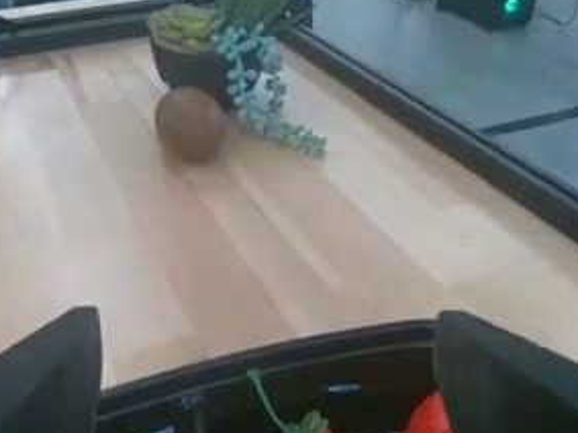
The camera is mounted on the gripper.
how far away is the brown round fruit located at x=188, y=115 from the camera in this shot
(A) 28 centimetres
(B) 49 centimetres

B

What would you say the width of the brown round fruit located at x=188, y=115 is?
(A) 6 centimetres
(B) 8 centimetres

A

